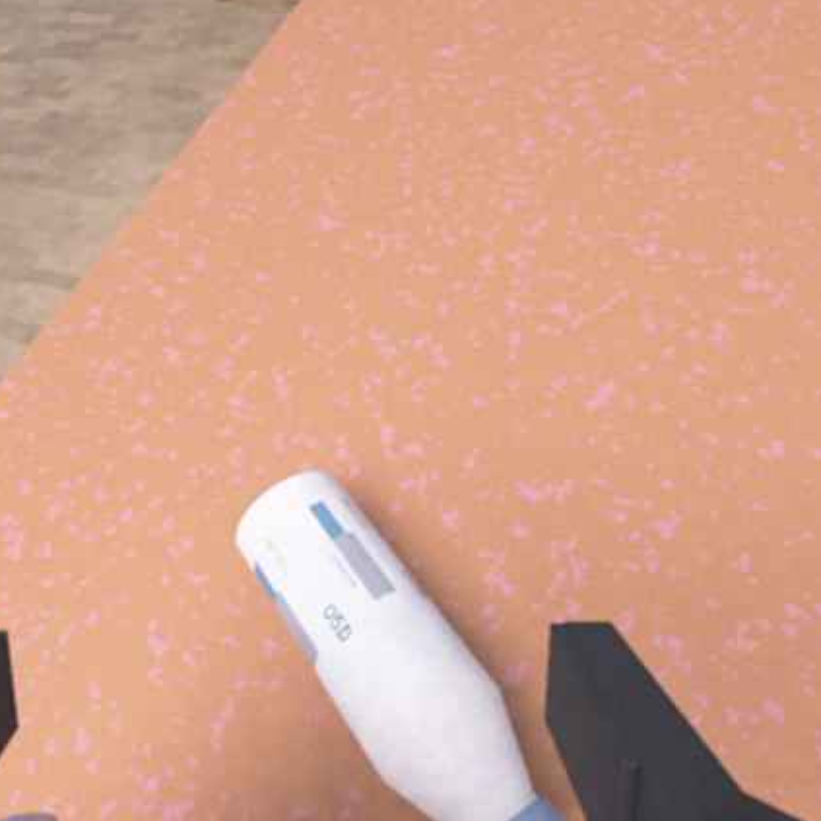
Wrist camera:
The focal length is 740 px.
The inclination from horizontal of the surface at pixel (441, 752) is 24 degrees.
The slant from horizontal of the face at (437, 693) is 12 degrees.
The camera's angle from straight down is 35 degrees.
